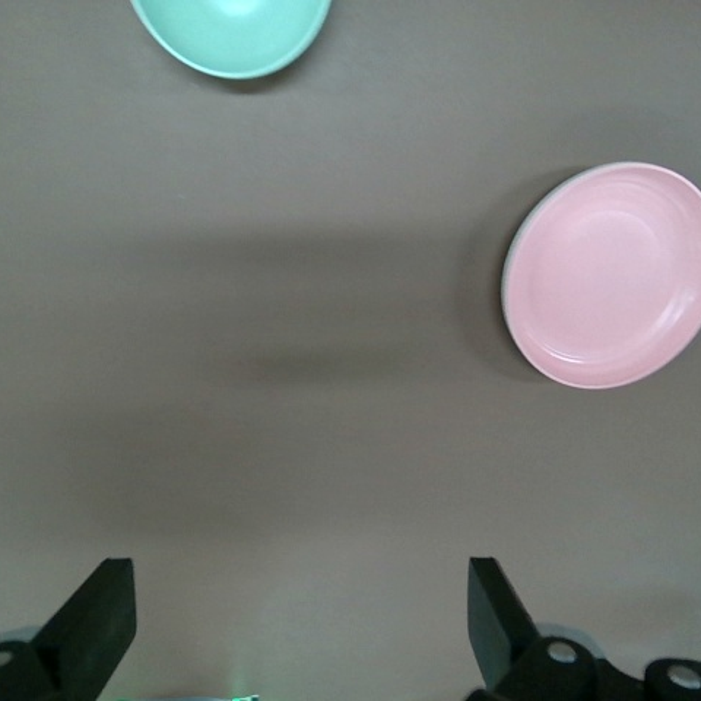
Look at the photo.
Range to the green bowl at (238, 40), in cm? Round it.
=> roughly 41 centimeters
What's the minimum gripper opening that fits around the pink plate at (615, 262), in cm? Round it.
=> roughly 20 centimeters
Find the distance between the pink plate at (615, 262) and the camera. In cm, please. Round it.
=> roughly 50 centimeters
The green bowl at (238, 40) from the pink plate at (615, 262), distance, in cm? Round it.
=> roughly 37 centimeters
